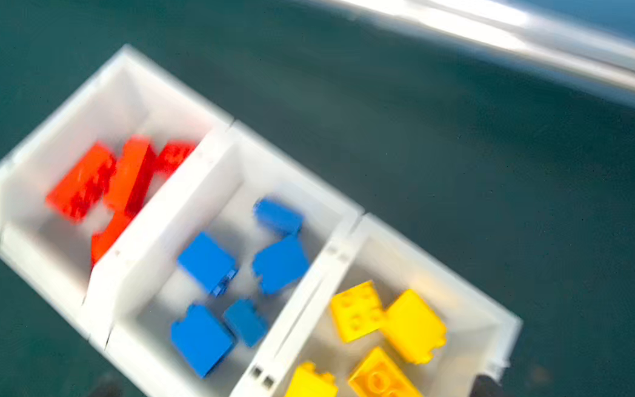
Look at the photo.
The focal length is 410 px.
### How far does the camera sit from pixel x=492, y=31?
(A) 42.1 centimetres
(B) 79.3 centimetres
(A) 42.1 centimetres

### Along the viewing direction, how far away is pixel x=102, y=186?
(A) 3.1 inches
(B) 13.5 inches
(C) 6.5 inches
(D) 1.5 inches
(B) 13.5 inches

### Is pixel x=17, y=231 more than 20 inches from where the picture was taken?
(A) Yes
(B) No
(B) No

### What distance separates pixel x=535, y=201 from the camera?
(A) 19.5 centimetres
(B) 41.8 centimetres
(B) 41.8 centimetres

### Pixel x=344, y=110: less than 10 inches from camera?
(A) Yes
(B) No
(B) No

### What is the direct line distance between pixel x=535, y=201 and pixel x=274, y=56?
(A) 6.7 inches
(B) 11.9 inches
(B) 11.9 inches

